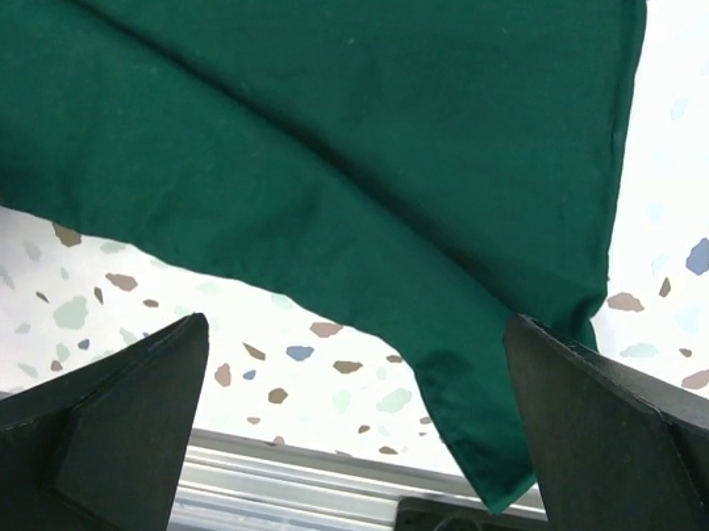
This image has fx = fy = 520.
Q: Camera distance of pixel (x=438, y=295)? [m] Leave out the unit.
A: 0.30
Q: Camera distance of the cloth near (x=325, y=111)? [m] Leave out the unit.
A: 0.26
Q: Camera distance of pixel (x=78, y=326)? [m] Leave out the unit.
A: 0.36
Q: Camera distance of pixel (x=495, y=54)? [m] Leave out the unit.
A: 0.24
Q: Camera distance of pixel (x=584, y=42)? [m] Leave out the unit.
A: 0.23
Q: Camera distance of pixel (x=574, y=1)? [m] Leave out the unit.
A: 0.23
